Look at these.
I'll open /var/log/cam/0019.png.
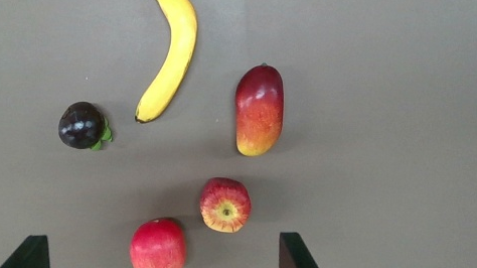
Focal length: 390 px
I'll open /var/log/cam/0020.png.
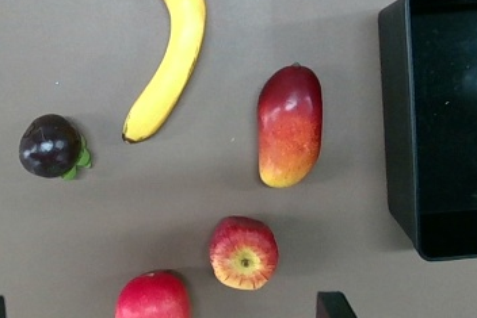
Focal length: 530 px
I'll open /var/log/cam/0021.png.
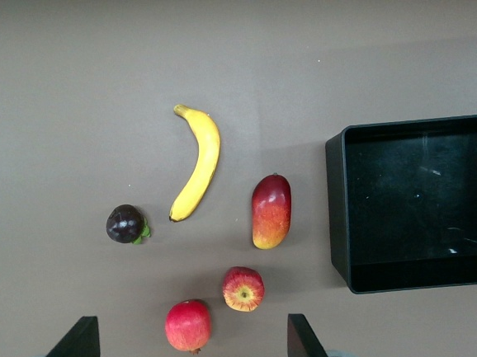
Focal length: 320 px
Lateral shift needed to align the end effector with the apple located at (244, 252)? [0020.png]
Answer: Right 54 mm.
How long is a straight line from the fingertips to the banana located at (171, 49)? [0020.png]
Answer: 363 mm.
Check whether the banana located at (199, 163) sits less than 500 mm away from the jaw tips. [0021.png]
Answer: Yes.
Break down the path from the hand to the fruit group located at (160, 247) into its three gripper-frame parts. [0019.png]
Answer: Left 30 mm, down 164 mm, forward 326 mm.
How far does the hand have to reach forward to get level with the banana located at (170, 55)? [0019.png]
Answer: 353 mm.
